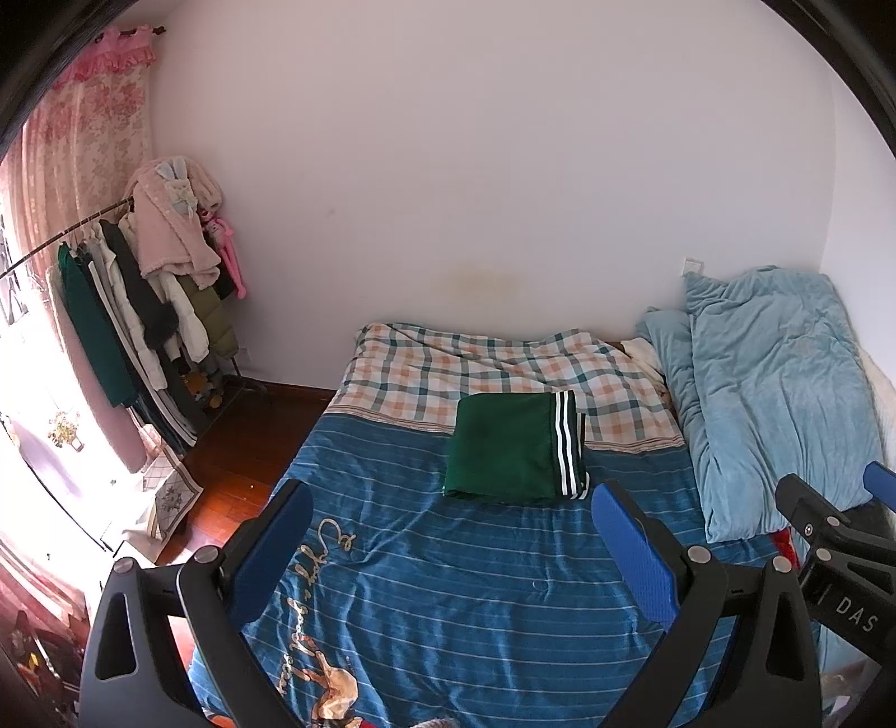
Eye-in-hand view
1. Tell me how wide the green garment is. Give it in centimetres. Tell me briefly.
The green garment measures 27.8 cm across.
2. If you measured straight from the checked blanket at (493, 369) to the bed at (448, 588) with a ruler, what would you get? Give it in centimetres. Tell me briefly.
Straight-line distance, the checked blanket to the bed: 71.9 cm.
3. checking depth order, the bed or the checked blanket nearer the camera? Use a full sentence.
From the camera's viewpoint, the closer of the bed and the checked blanket is the bed.
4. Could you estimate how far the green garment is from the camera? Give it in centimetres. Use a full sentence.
The green garment lies at roughly 68.7 cm from the camera.
